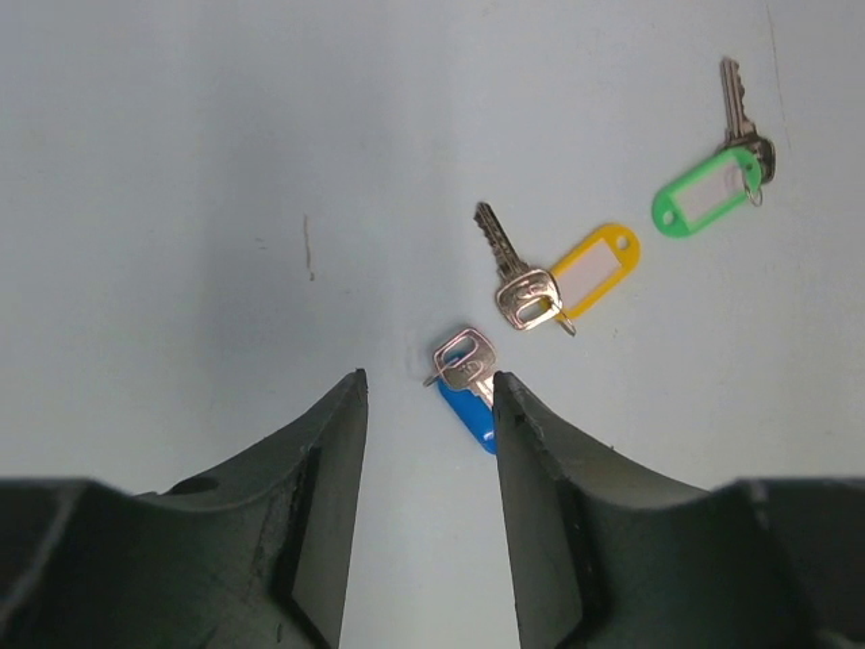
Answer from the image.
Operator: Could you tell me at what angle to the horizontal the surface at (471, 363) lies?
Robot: 4°
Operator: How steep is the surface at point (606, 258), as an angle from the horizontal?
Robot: 1°
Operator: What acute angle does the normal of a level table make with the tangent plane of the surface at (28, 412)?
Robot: 90°
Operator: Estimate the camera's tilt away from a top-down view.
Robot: 7°
